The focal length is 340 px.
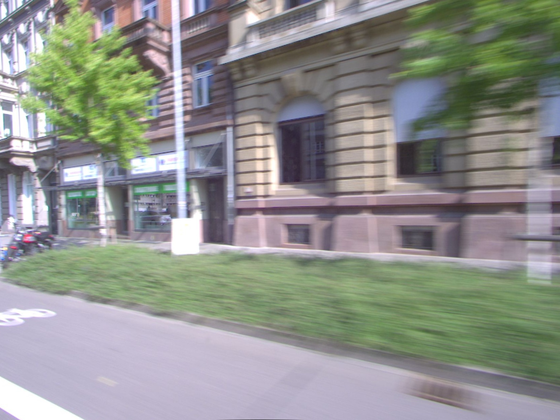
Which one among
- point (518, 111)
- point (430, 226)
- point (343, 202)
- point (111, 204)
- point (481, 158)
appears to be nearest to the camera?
point (518, 111)

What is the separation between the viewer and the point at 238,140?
1232 cm

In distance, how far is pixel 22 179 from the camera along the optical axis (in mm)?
20742

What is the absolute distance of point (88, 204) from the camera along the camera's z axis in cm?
1940

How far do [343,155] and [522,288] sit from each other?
21.3 ft

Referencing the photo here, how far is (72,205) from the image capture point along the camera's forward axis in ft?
60.8

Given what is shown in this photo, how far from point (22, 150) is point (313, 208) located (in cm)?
1786

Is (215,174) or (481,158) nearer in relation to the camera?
(481,158)

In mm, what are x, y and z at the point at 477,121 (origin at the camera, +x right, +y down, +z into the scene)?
(3216, -1391, 5847)

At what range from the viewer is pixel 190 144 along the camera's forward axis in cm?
1352

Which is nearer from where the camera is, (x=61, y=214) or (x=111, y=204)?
(x=111, y=204)

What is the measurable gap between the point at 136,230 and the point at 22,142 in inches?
400

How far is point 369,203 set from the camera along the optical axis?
10001mm

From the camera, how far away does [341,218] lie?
1044 centimetres

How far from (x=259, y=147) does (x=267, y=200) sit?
181 cm

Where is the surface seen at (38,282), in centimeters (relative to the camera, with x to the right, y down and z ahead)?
(-514, 150, 699)

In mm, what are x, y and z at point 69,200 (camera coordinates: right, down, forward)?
(-11671, -511, 18397)

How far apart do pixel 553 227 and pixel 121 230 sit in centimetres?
1676

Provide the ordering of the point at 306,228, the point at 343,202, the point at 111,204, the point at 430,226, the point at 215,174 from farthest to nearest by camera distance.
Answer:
the point at 111,204 → the point at 215,174 → the point at 306,228 → the point at 343,202 → the point at 430,226

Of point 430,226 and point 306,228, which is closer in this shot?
point 430,226

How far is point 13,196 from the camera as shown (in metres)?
21.9

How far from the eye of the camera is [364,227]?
396 inches

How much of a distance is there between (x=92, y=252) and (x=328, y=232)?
260 inches
